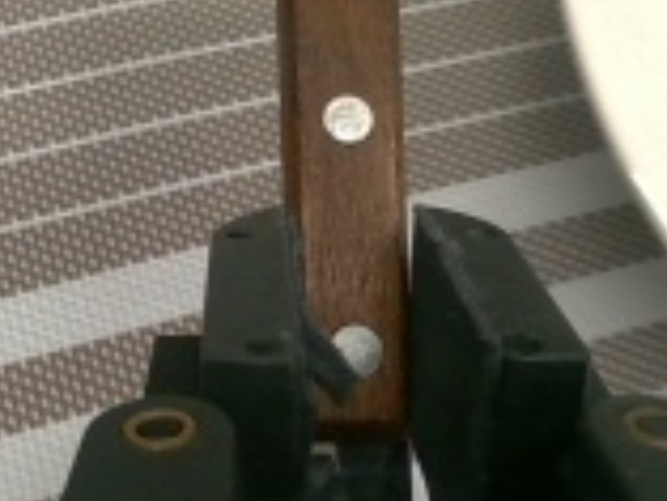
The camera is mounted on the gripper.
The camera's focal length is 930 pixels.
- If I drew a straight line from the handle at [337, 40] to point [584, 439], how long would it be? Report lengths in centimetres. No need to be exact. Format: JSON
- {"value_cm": 5}
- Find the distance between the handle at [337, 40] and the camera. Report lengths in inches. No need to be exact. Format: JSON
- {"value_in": 4}
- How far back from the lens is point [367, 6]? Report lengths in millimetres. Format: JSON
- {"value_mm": 106}
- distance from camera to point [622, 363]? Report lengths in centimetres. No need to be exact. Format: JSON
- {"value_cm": 17}
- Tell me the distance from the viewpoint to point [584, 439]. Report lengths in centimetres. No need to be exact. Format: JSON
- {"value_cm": 7}
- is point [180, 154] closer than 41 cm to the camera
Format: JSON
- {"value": true}
